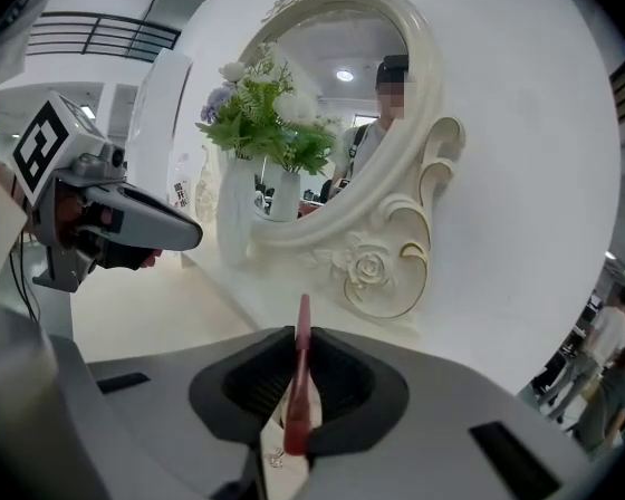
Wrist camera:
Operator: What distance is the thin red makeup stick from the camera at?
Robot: Around 9.9 centimetres.
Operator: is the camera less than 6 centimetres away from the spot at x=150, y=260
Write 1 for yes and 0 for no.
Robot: 0
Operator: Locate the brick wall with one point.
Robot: I don't see a brick wall.
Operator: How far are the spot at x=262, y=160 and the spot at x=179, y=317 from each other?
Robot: 35.5 centimetres or so.
